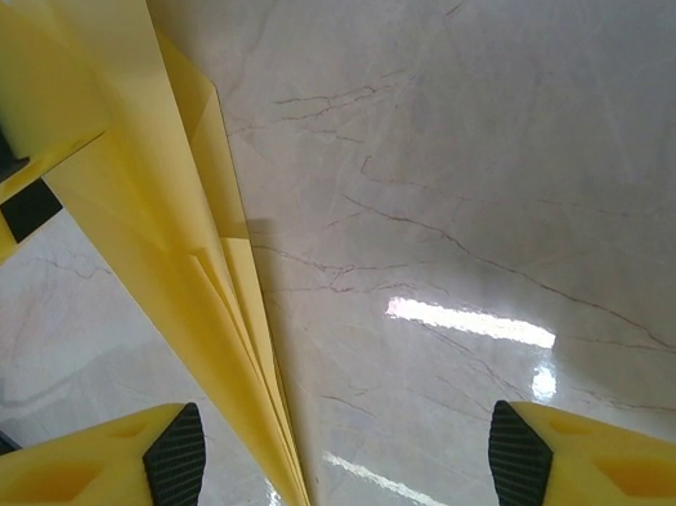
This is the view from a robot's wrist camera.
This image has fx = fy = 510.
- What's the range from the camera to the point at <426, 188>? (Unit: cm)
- about 11.2cm
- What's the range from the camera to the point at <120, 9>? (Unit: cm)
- about 15.0cm
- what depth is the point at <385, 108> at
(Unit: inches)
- about 4.5in
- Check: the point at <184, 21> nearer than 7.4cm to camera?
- no
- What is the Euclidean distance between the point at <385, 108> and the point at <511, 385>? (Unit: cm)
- about 6.8cm
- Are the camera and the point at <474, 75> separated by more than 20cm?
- no
